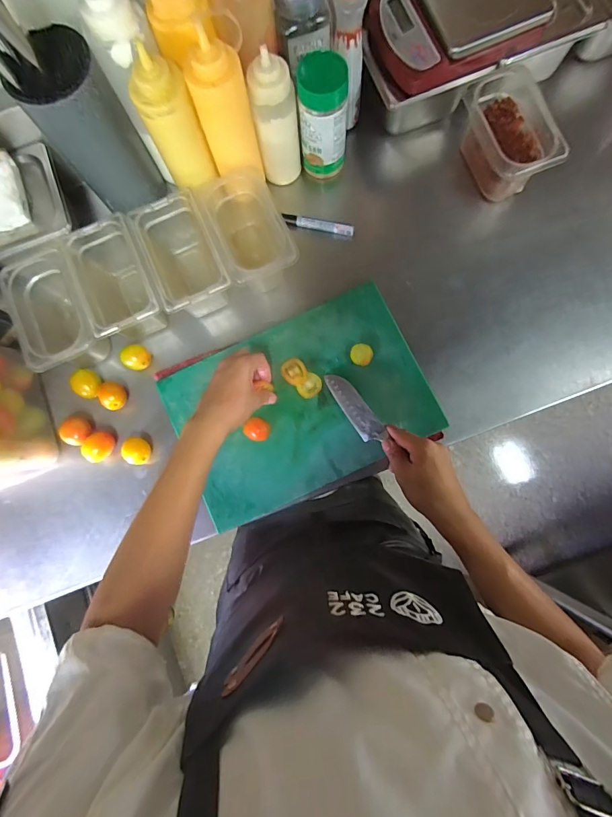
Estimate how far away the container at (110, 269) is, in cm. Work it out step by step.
Edge pixels: (101, 221), (144, 336)
Actual span ≈ 19.4 cm
Apparent span = √((144 - 101)² + (336 - 221)²) = 123 px
Focal length ≈ 380 px
Depth = focal length · actual span / apparent span = 380 · 19.4 / 123 = 59.9 cm
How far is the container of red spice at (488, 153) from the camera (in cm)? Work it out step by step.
Edge pixels: (478, 84), (526, 183)
Actual span ≈ 17.6 cm
Apparent span = √((526 - 478)² + (183 - 84)²) = 110 px
Depth = focal length · actual span / apparent span = 380 · 17.6 / 110 = 60.8 cm
